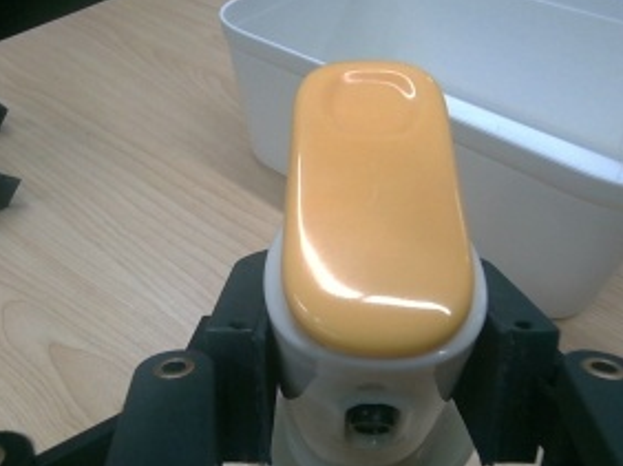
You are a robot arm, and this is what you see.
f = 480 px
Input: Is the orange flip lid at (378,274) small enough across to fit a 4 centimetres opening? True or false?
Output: true
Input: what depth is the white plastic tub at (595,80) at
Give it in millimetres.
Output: I'd estimate 309 millimetres.
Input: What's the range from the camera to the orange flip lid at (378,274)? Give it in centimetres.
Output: 7.0 centimetres.
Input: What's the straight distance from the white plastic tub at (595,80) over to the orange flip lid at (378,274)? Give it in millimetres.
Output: Just about 316 millimetres.
